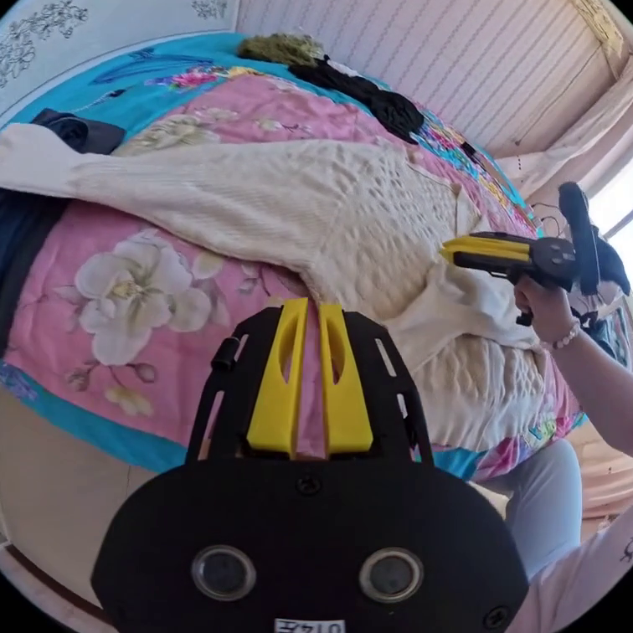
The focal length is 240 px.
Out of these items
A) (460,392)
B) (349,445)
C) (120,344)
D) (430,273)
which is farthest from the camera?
(430,273)

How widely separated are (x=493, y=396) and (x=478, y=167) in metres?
1.436

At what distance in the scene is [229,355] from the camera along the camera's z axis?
0.277 ft

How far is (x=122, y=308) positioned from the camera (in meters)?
0.187

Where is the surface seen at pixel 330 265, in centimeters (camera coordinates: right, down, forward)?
(1.7, -6.1, 27.8)

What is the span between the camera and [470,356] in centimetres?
32.0

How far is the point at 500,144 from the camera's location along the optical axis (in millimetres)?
1526

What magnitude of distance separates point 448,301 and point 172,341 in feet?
1.258

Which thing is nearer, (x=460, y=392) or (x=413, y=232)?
(x=460, y=392)

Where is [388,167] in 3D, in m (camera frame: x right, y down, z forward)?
(0.175, -0.354, 0.481)

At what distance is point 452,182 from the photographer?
2.132ft

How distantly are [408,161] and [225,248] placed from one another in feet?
2.150

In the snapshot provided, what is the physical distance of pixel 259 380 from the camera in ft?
0.259

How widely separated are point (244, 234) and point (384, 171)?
15.46 inches

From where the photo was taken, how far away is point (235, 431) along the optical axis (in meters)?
0.064

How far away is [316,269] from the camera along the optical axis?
0.262m

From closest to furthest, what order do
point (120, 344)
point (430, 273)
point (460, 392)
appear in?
point (120, 344) → point (460, 392) → point (430, 273)

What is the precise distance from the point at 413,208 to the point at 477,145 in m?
2.330

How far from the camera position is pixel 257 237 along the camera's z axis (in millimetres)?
250

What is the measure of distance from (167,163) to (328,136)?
386 mm

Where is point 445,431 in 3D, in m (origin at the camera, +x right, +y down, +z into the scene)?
(0.180, 0.163, 0.280)

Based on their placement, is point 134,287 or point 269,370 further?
point 134,287

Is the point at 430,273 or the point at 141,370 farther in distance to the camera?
the point at 430,273
